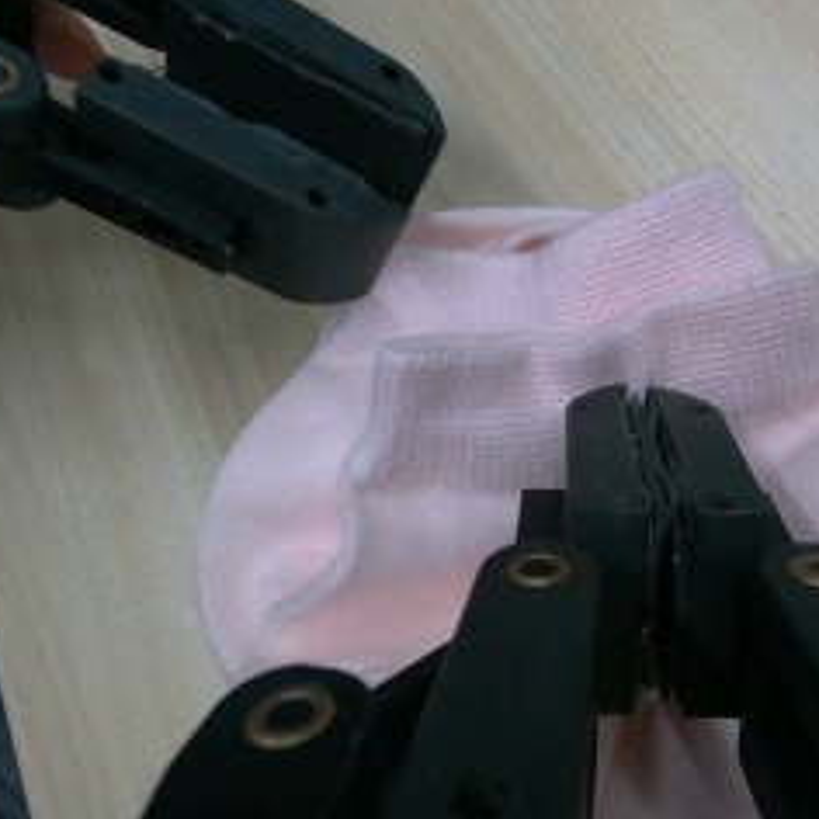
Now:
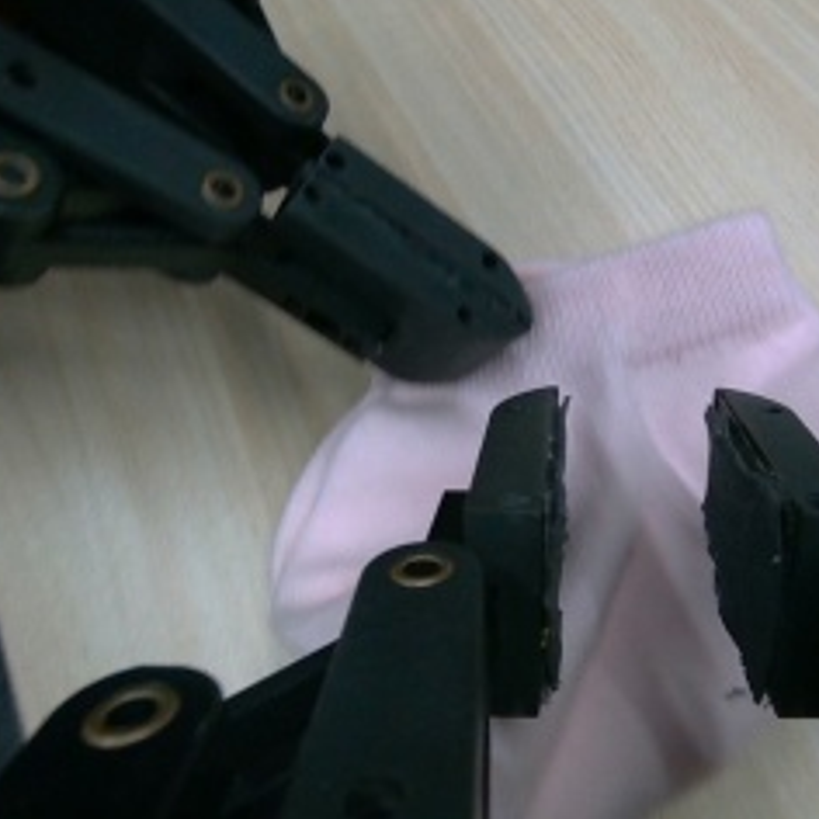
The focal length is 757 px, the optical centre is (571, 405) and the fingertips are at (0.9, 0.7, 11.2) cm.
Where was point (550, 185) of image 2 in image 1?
[520, 125]
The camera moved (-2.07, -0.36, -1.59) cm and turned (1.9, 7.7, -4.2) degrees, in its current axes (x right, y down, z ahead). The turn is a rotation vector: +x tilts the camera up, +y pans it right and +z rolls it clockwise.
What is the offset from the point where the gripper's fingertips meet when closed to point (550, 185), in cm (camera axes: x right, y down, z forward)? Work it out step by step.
In image 1: (520, 125)
Lens distortion: small
Without the rotation = (520, 125) rotated by (-1.9, -7.7, 4.2) degrees = (438, 142)
Disparity in x = 438 − 550 = -112 px
Pixels from centre = 438 − 571 = -133 px
Depth = (focal length × move right − pixels from centre × move ahead) ÷ disparity = (757 × (-2.07) − (-133) × (-1.59)) ÷ (-112) = (-1566.99 − 211.47) ÷ (-112) = -1778.46 ÷ (-112) = 15.9 cm
Right of the camera = (x − centre x) × depth ÷ focal length = (550 − 571) × 15.9 ÷ 757 = -0.4 cm
Down from the camera = (y − centre y) × depth ÷ focal length = (185 − 405) × 15.9 ÷ 757 = -4.6 cm
From the fingertips = (right, down, depth) − fingertips = (-0.4, -4.6, 15.9) − (0.9, 0.7, 11.2) = (-1.3, -5.3, 4.7) cm
If I closed now, would that point be between the fingertips? no
